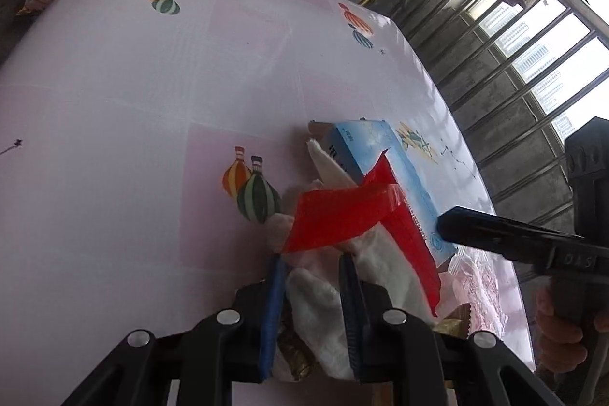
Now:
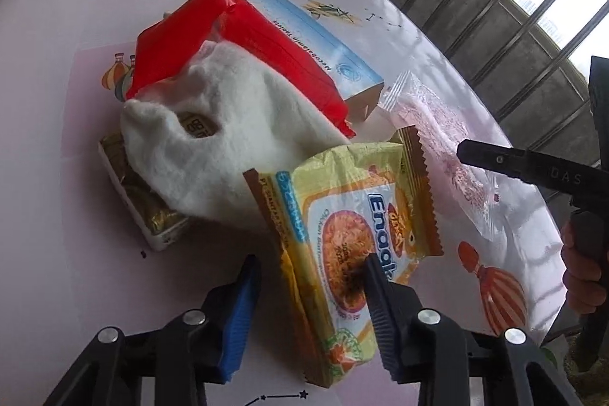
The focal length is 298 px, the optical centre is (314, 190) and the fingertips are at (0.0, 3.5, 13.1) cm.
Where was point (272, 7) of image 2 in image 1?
[389, 151]
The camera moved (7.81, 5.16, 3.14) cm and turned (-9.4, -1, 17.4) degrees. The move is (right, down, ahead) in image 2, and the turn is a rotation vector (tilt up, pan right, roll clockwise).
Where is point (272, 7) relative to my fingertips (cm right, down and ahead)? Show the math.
In image 1: (389, 151)
Lens distortion: too large to triangulate
Estimated depth ≈ 18.9 cm
Right of the camera ≈ -3.1 cm
Down from the camera ≈ -13.5 cm
Offset = (right, down, depth) - fingertips = (-3.1, -13.5, 18.9) - (0.0, 3.5, 13.1) = (-3.1, -17.0, 5.8) cm
Is that point where the fingertips would close? no
